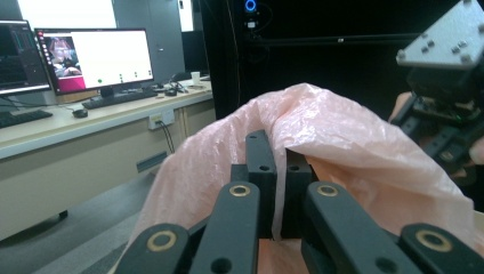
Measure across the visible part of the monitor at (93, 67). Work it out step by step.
Real span ≈ 35.4 cm
Opposite edges: (93, 29), (93, 89)
Span in pixels = 89 - 29 = 60 px
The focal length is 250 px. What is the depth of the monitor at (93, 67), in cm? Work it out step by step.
Depth = focal length * real span / span in pixels = 250 * 35.4 / 60 = 147.5 cm
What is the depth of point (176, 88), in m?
1.770
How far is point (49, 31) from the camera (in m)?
1.300
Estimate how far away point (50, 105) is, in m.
1.477
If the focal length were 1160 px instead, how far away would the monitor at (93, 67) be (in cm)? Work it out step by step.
Depth = focal length * real span / span in pixels = 1160 * 35.4 / 60 = 684.4 cm
